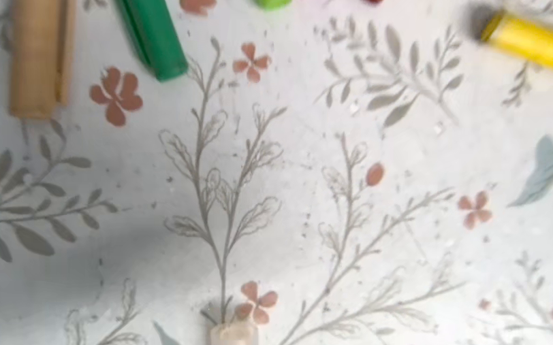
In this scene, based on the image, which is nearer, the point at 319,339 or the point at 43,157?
the point at 43,157

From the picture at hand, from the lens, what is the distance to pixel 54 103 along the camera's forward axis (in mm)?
139

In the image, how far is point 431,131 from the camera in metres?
0.17

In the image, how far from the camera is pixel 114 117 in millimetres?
145

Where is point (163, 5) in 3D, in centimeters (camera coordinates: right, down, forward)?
(-3.6, -4.9, 13.8)

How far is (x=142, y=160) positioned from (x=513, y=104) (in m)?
0.13

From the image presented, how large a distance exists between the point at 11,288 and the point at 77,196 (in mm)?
34

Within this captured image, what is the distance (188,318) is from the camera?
0.15 meters

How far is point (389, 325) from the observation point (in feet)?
0.55

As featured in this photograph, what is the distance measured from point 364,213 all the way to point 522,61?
0.255ft

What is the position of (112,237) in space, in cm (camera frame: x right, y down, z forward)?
(-5.4, 2.0, 14.8)

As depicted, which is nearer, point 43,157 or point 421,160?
point 43,157

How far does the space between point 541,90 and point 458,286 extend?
2.87 inches

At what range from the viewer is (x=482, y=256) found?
17.2 cm

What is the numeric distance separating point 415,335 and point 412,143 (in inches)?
2.48

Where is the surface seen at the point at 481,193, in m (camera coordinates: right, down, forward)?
(0.072, 0.006, 0.170)

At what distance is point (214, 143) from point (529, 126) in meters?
0.11

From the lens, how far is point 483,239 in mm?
171

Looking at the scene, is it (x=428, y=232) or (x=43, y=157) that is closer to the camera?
(x=43, y=157)

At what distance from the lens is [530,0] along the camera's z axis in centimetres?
17.0

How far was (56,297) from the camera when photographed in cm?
14.6
